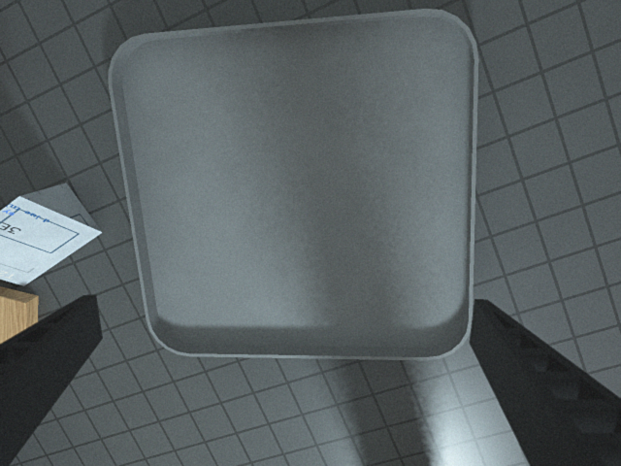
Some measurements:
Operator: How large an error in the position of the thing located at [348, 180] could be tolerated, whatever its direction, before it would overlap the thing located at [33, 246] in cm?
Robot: 3 cm
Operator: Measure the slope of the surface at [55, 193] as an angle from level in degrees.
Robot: 90 deg
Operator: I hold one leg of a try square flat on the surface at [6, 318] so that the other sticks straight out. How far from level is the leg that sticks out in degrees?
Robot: 90 deg
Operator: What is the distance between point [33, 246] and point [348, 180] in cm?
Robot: 23 cm
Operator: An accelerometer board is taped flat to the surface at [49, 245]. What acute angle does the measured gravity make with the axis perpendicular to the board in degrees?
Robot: 48 deg
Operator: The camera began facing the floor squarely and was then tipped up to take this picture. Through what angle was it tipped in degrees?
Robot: 18 deg
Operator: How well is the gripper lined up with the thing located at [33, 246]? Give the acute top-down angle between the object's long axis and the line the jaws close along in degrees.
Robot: 33 deg
